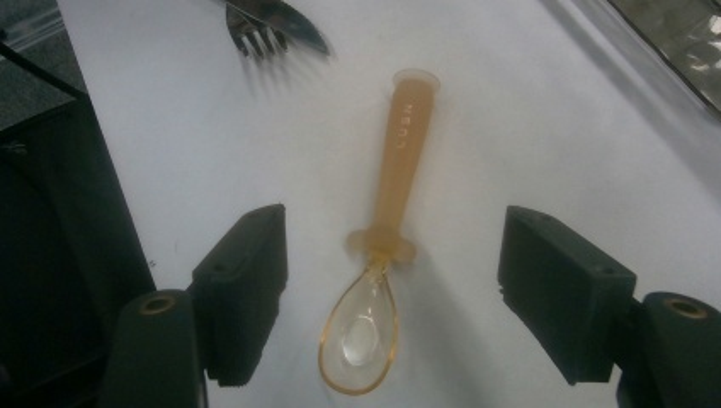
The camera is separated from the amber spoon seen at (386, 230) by 0.147 metres.
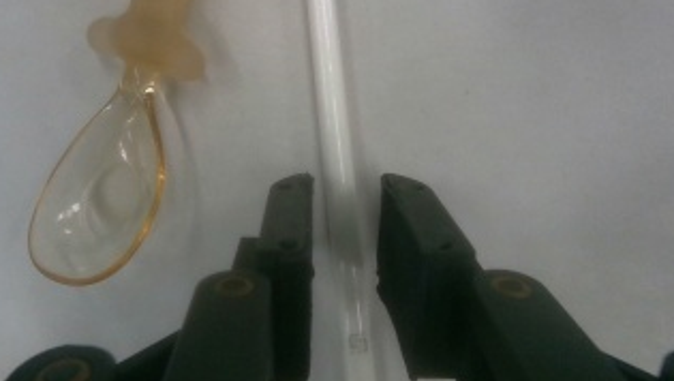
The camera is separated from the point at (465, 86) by 0.113 metres.
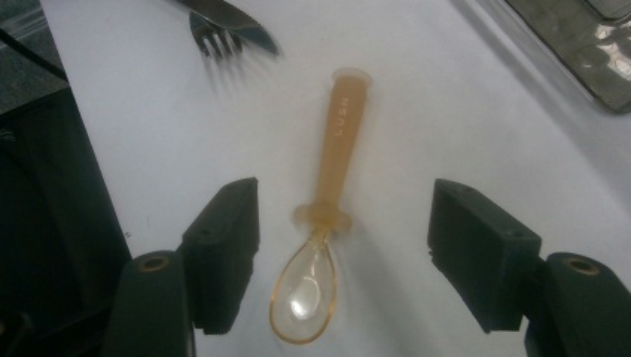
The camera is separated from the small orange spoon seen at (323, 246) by 0.151 metres.
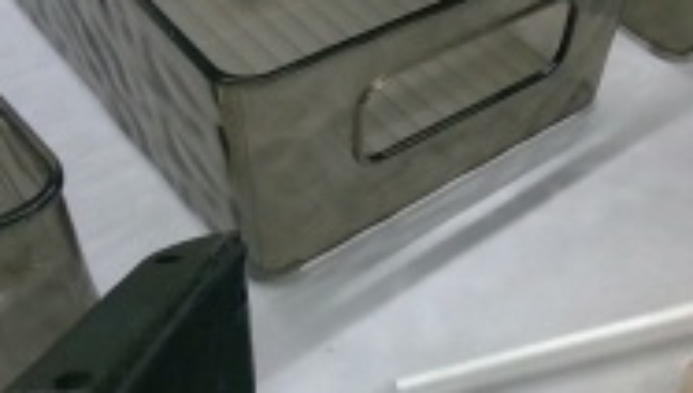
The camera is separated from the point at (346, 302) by 0.237 metres.
